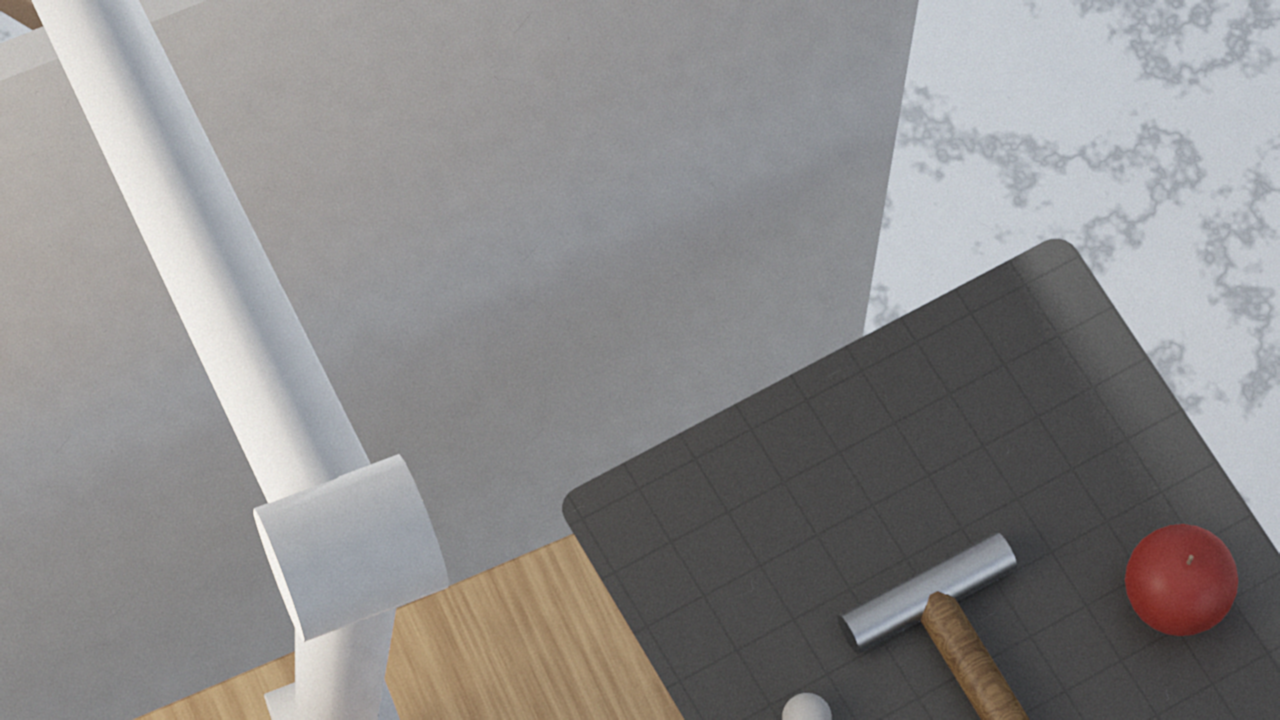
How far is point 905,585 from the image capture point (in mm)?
2365

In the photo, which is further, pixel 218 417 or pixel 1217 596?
pixel 218 417

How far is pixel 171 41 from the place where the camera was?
6.714ft

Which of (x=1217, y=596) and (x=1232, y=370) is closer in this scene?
(x=1217, y=596)

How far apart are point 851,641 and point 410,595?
82.1 cm

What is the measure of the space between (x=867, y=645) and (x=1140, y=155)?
974 mm

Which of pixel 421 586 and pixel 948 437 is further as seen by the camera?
pixel 948 437

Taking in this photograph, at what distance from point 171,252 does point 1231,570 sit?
0.87 metres

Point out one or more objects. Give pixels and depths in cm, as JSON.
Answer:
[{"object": "hammer", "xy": [945, 621], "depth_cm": 235.6}]

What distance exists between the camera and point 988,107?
3.24 m

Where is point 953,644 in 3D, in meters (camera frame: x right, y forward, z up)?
(0.187, 2.352, -0.170)

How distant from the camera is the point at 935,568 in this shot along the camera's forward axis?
2.37 m

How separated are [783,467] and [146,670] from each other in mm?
651

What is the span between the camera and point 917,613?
236.2cm

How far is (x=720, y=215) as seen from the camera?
8.453 feet

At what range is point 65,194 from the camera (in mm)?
2147

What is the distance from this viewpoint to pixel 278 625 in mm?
2903

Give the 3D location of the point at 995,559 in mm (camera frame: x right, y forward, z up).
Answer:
(214, 2371, -120)
